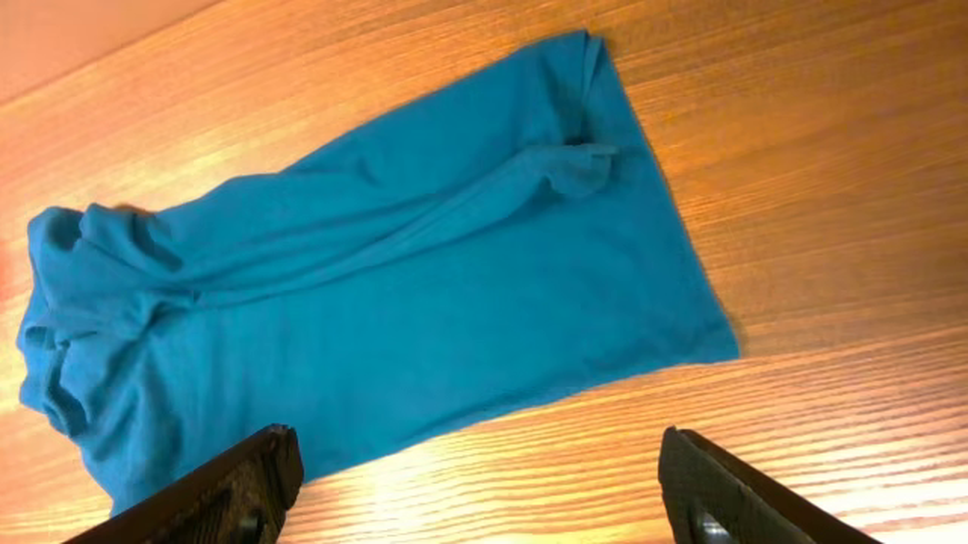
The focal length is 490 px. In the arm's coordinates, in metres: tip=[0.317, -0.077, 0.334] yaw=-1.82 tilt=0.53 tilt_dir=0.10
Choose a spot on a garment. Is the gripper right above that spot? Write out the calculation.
Garment: at (398, 289)
Spot straight below the gripper: (559, 337)
Error right in the picture ≈ -0.153 m
Error up in the picture ≈ 0.043 m
Picture right, in the arm's axes = (cos(yaw), sin(yaw)) = (cos(-1.82), sin(-1.82)) = (-0.247, -0.969)
Picture up, in the arm's axes = (-sin(yaw), cos(yaw)) = (0.969, -0.247)
Move = error right · picture right + error up · picture up = -0.153 · (-0.247, -0.969) + 0.043 · (0.969, -0.247) = (0.079, 0.138) m
Goal = tip + move = (0.317, -0.077) + (0.079, 0.138) = (0.396, 0.061) m
Length of the move = √(0.079² + 0.138²) = 0.159 m
Lined up (within 0.02 m)? 0.159 ≥ 0.02, so no
